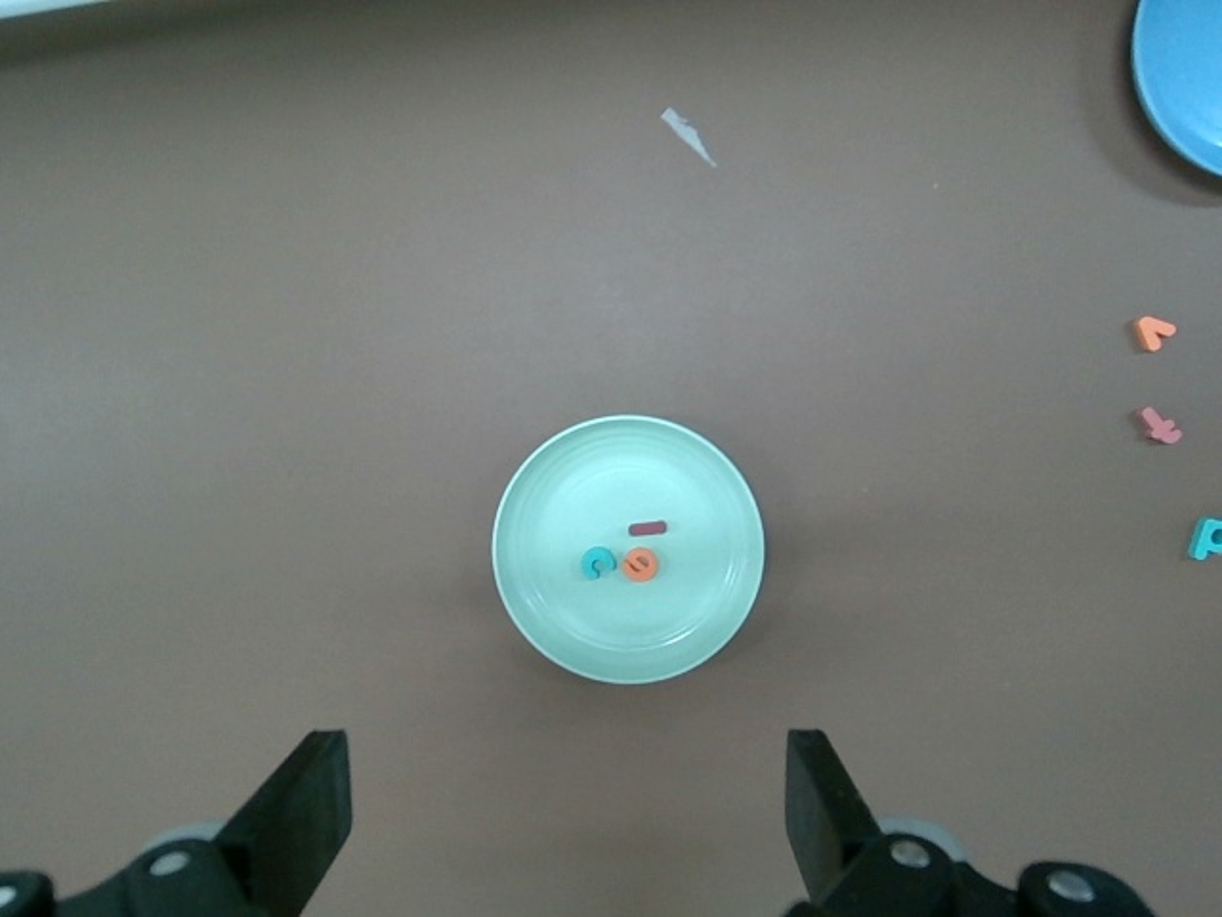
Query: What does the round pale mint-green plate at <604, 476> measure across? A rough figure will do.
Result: About 8 inches.
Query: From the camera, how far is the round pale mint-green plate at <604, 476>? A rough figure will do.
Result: About 22 inches.
